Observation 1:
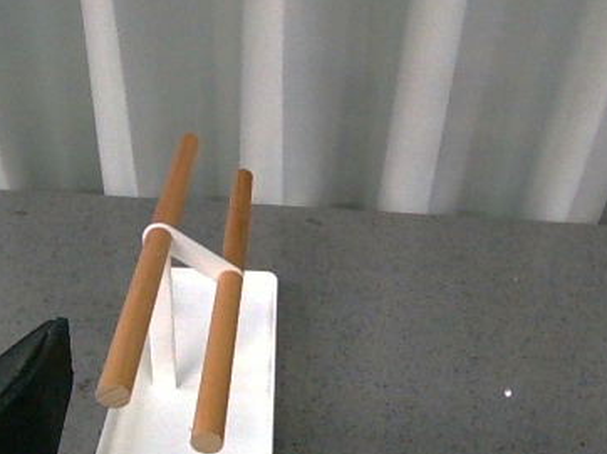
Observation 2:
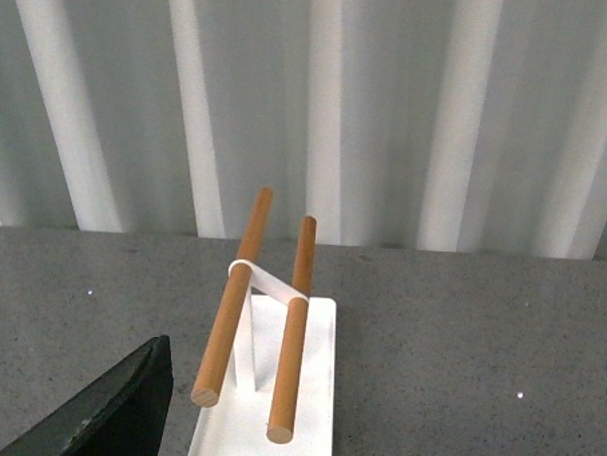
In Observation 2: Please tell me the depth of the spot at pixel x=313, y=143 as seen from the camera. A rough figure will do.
62 centimeters.
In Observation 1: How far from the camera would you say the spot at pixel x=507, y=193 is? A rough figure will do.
71 centimeters.
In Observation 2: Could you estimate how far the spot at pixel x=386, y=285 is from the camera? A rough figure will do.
61 centimeters.
